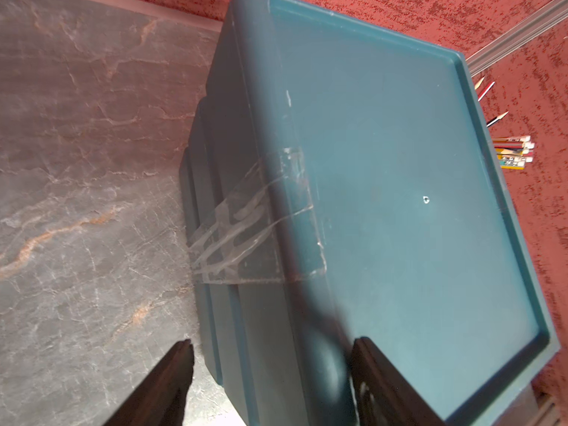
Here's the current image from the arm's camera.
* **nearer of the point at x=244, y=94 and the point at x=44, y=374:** the point at x=244, y=94
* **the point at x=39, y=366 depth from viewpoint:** 20.8 centimeters
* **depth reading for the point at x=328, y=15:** 12.9 centimeters
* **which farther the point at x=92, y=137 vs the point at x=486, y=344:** the point at x=92, y=137
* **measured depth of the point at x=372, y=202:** 12.3 centimeters
